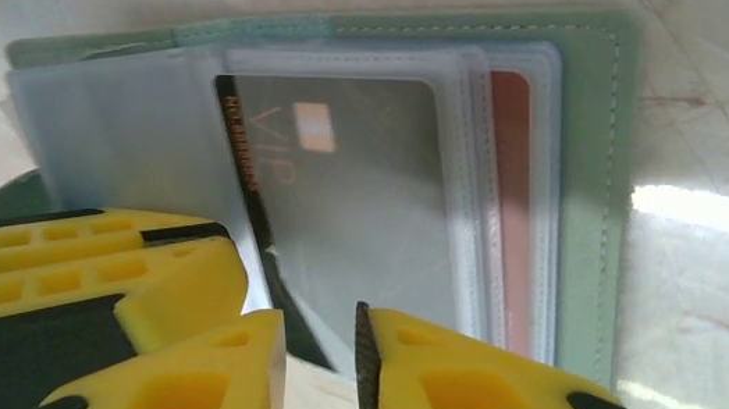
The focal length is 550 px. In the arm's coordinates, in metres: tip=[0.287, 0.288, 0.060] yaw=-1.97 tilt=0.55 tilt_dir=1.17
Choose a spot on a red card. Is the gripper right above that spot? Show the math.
Red card: pixel (511, 199)
Where the gripper would land: (397, 238)
Gap right in the image ~ 0.021 m
Gap up in the image ~ 0.014 m
Image right, in the arm's axes = (cos(yaw), sin(yaw)) = (cos(-1.97), sin(-1.97)) = (-0.389, -0.921)
Image up, in the arm's axes = (-sin(yaw), cos(yaw)) = (0.921, -0.389)
Move = gap right * image right + gap up * image up = 0.021 * (-0.389, -0.921) + 0.014 * (0.921, -0.389) = (0.005, -0.025) m
Goal = tip + move = (0.287, 0.288) + (0.005, -0.025) = (0.292, 0.263) m
Length of the move = sqrt(0.005**2 + (-0.025)**2) = 0.025 m
Lined up (within 0.02 m)? 0.025 >= 0.02, so no
